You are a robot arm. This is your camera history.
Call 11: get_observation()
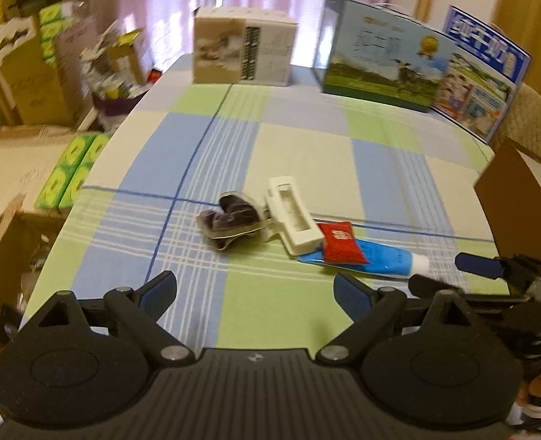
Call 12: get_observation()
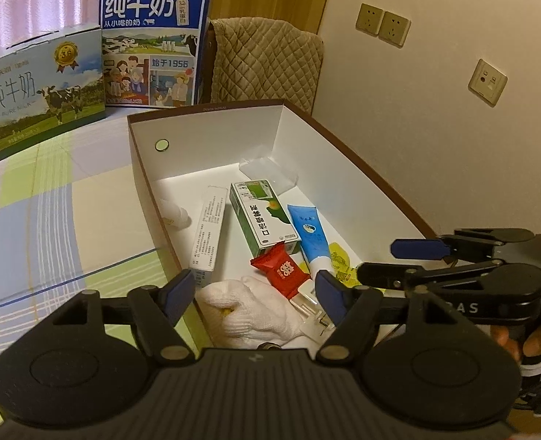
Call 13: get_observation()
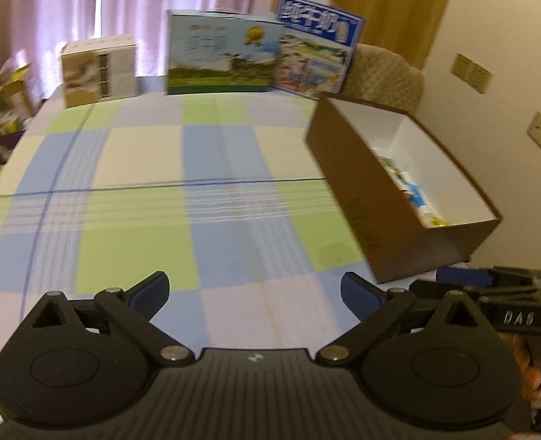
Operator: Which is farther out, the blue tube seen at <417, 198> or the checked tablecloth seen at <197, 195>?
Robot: The blue tube.
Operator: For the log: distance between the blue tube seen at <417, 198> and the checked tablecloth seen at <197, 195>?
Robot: 42.1 cm.
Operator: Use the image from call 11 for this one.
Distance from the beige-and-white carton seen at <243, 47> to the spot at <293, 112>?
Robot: 15.1 cm.
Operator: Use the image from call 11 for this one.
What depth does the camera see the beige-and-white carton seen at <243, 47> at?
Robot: 40.9 cm.
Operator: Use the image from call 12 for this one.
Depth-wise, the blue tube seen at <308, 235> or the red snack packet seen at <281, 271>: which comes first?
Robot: The red snack packet.
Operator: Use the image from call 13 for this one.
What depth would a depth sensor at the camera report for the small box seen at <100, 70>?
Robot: 44.3 cm.
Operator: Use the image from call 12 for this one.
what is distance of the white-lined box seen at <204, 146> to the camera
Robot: 38.9 cm.
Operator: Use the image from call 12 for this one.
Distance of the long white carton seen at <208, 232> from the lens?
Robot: 29.9 cm.
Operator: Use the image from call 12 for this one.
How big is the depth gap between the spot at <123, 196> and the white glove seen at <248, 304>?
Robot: 11.6 cm.
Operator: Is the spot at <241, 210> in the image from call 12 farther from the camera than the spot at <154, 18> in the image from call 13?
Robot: No.
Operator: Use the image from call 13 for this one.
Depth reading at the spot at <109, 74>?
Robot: 46.3 cm.
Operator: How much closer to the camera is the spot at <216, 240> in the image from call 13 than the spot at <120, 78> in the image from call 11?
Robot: 42.9 cm.
